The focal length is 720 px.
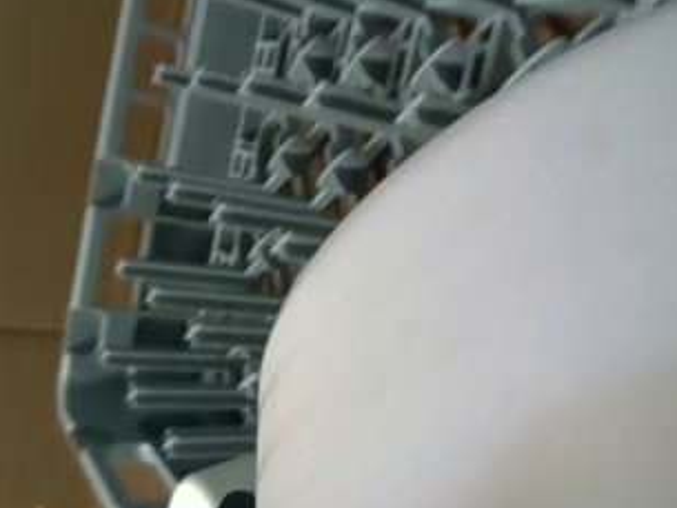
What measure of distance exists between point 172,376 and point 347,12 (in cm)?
22.4

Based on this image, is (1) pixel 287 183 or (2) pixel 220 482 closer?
(2) pixel 220 482

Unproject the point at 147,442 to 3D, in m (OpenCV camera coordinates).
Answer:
(-0.111, 0.110, 0.410)

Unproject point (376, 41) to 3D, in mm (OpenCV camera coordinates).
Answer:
(17, -100, 345)

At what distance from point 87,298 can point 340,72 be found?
0.205m

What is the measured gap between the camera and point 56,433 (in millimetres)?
646

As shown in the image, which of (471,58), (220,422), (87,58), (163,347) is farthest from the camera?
(87,58)

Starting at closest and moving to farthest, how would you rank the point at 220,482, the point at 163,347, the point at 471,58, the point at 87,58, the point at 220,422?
1. the point at 220,482
2. the point at 471,58
3. the point at 220,422
4. the point at 163,347
5. the point at 87,58

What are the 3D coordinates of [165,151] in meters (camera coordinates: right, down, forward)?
(-0.107, -0.063, 0.442)

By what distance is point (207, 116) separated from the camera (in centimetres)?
44.6

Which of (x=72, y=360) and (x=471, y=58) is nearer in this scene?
(x=471, y=58)

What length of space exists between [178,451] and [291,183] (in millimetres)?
160

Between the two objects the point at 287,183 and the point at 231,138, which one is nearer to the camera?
the point at 287,183

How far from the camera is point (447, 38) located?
0.319 m

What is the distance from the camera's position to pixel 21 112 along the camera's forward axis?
567 millimetres

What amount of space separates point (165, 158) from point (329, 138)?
0.378 ft

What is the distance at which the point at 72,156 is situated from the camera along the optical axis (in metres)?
0.598

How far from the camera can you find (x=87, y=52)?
58.5 cm

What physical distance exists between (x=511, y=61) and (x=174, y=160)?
22.8 cm

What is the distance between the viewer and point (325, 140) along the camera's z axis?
1.297 ft

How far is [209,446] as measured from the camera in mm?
323

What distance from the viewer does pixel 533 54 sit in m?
0.275

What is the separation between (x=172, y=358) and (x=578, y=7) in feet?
0.944
